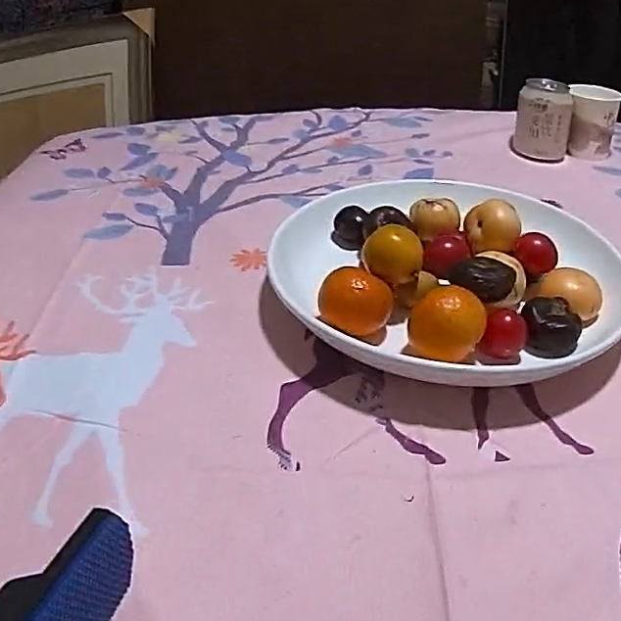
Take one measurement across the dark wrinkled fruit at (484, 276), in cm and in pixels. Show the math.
Physical span ≈ 3.6 cm
Edge pixels: (459, 262), (511, 292)
Apparent span = √((511 - 459)² + (292 - 262)²) = 60 px
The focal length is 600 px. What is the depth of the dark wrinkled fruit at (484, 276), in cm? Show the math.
Distance = focal length × physical span / apparent span = 600 × 3.6 / 60 = 36.0 cm
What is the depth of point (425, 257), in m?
0.399
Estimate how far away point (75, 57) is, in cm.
122.9
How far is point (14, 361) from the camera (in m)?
0.347
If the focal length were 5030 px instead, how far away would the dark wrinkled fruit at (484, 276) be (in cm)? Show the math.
Distance = focal length × physical span / apparent span = 5030 × 3.6 / 60 = 301.8 cm
